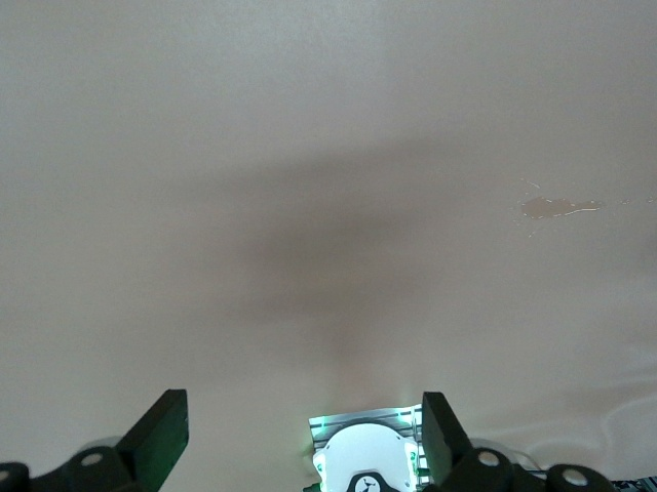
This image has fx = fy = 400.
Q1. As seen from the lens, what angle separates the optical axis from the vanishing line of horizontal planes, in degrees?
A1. roughly 66 deg

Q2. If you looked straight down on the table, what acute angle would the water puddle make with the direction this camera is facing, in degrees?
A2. roughly 86 deg

